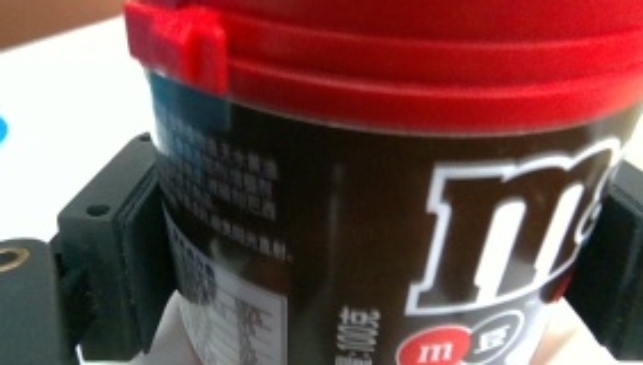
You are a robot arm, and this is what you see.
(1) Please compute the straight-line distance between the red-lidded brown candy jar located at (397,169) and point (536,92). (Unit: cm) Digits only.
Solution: 1.4
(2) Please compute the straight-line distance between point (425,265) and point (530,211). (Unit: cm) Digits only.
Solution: 1.2
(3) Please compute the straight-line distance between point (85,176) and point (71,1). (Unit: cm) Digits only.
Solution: 5.6
